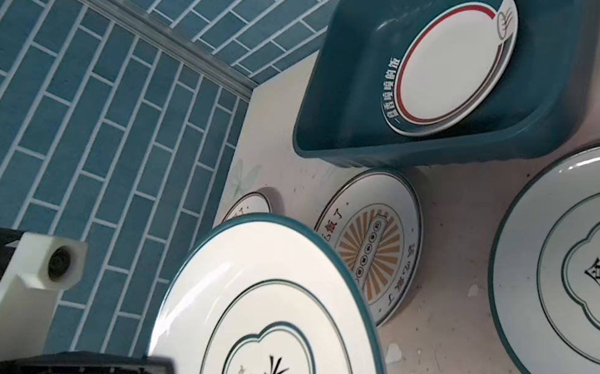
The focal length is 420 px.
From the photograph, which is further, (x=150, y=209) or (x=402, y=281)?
(x=150, y=209)

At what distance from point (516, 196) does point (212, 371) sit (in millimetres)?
251

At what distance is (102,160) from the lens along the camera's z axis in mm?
808

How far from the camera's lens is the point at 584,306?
0.848ft

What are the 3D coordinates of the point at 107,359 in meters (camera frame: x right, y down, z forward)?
(-0.105, 0.093, 0.272)

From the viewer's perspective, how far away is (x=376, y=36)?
0.579m

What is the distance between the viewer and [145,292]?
81.0 cm

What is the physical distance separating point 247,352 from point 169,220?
653 mm

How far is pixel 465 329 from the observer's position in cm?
33.2

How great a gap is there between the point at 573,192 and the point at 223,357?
270 mm

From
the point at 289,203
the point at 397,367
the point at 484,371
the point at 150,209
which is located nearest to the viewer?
the point at 484,371

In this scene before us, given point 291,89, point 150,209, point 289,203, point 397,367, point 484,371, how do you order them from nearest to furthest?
point 484,371 → point 397,367 → point 289,203 → point 291,89 → point 150,209

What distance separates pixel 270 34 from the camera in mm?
809

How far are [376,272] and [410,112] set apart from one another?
17.0 centimetres

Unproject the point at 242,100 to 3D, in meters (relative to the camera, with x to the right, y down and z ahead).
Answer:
(-0.111, -0.175, 0.967)

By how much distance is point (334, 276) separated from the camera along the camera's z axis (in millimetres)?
186

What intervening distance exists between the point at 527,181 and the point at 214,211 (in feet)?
2.246

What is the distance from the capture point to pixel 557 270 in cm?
28.3

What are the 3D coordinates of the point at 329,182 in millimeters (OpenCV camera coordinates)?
(46, -4, 574)

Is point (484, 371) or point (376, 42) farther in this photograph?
point (376, 42)

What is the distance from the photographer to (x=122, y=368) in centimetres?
27.3

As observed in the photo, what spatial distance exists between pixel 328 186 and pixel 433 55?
21.4 cm
